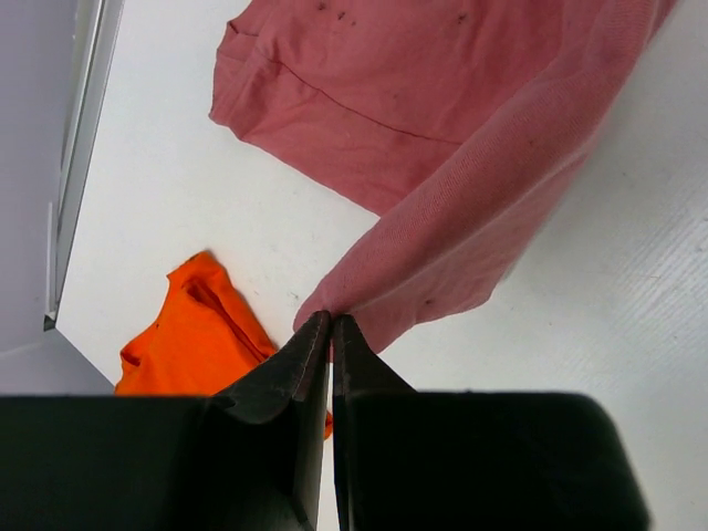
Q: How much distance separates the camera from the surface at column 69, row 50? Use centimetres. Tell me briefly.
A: The surface at column 69, row 50 has a depth from the camera of 43.1 centimetres.
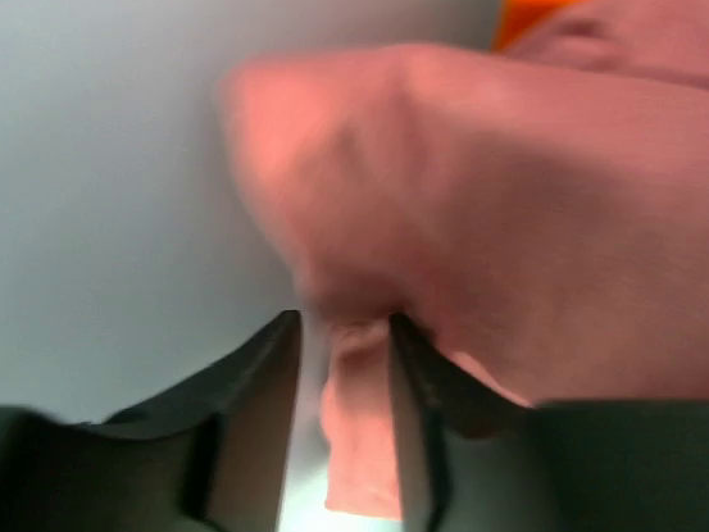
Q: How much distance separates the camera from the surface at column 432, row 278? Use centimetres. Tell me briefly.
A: The surface at column 432, row 278 has a depth from the camera of 14.0 centimetres.
